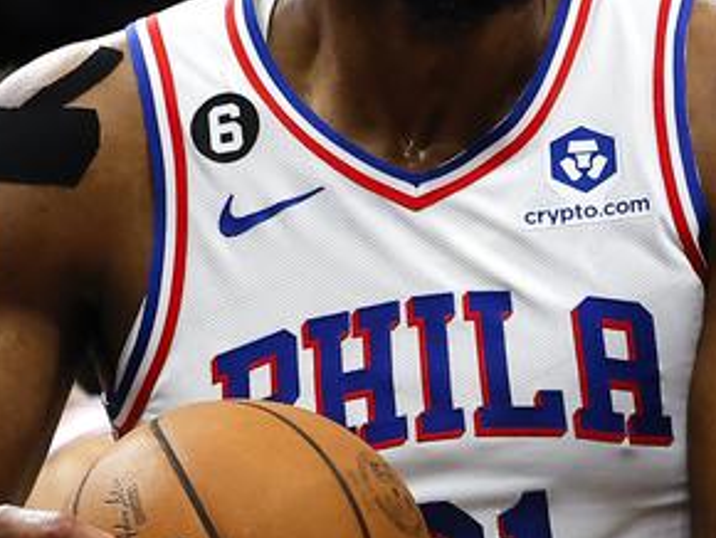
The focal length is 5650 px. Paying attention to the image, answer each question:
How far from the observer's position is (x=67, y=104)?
704 centimetres

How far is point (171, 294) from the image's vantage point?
6.91 metres

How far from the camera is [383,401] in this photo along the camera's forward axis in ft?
22.2

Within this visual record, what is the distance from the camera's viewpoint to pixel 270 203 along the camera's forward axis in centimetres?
699

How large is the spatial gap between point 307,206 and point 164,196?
7.0 inches

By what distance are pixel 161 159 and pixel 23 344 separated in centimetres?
31

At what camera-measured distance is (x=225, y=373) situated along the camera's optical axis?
686 centimetres

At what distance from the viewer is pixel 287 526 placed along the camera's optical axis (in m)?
5.75

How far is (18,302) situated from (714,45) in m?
0.95

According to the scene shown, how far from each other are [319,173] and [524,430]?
1.63 ft

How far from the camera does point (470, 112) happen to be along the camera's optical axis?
282 inches

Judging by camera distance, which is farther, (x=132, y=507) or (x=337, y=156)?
(x=337, y=156)

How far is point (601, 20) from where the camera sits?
7.24 meters

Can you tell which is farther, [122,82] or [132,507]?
[122,82]

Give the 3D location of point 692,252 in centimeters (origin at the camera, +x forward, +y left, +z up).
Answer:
(686, -41, 2)

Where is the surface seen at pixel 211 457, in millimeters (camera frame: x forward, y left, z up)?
(5804, 151, -194)

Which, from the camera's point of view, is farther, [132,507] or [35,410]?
[35,410]

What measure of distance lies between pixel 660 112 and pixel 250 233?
0.53 meters

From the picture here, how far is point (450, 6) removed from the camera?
23.2 feet

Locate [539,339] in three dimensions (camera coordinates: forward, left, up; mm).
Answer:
(6790, -218, -85)

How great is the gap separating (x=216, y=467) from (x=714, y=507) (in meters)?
1.10
